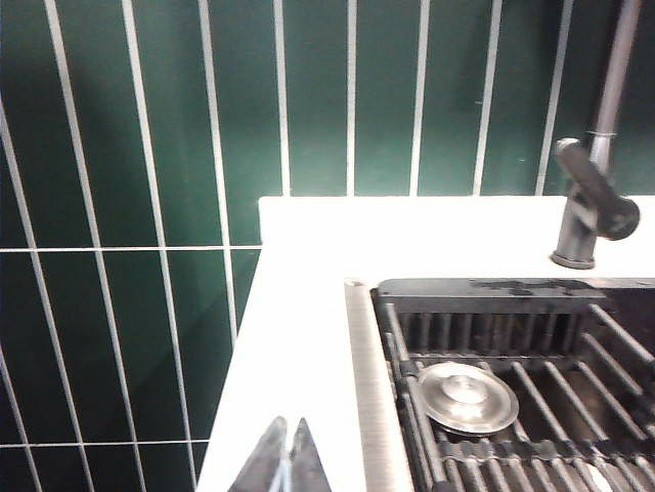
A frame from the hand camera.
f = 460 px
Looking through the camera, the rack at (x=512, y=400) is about 39 cm away.
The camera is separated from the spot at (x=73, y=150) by 53 cm.
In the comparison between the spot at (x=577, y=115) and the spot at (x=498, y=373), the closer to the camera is the spot at (x=498, y=373).
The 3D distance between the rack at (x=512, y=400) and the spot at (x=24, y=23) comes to 61 cm.
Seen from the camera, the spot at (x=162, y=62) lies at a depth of 51 cm.
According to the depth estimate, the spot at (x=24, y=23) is 49 cm from the camera.
